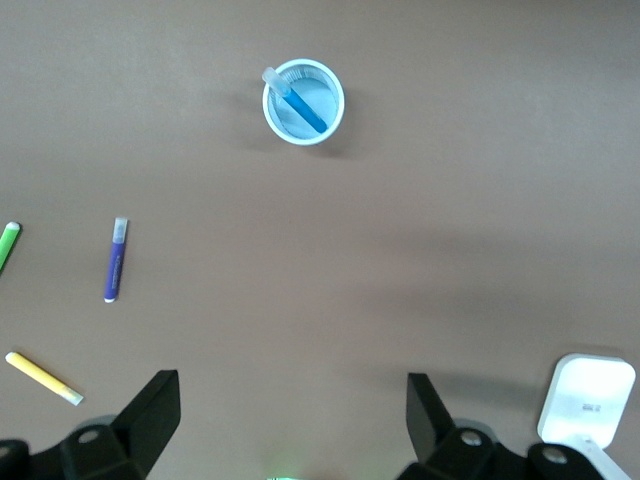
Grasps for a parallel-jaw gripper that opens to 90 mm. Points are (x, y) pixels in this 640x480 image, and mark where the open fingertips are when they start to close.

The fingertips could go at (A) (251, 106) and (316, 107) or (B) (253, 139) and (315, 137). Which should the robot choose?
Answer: A

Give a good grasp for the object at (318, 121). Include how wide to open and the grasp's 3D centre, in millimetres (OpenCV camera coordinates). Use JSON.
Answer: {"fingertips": [[304, 124], [316, 158]], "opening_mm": 42, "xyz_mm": [-14, -120, 463]}

